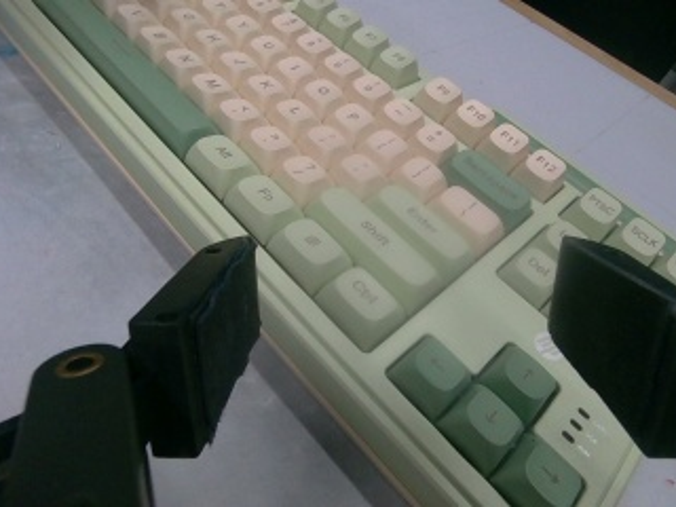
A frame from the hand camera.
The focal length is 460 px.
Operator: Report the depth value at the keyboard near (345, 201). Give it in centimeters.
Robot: approx. 15.5 cm
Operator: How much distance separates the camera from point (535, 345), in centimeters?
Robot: approx. 14.1 cm
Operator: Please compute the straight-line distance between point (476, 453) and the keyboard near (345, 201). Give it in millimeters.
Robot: approx. 86 mm
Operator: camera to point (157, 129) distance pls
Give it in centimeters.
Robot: approx. 17.0 cm
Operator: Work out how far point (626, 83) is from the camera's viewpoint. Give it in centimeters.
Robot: approx. 35.6 cm
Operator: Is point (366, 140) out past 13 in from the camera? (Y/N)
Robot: N
